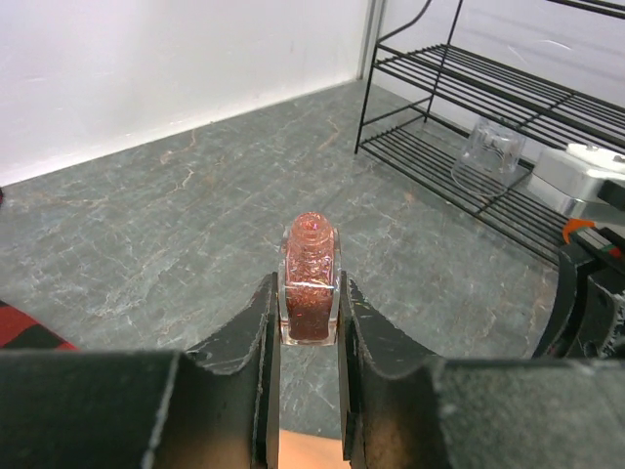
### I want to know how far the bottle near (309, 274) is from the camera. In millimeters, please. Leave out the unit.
122

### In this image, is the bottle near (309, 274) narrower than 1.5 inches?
Yes.

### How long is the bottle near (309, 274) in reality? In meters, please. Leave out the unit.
0.046

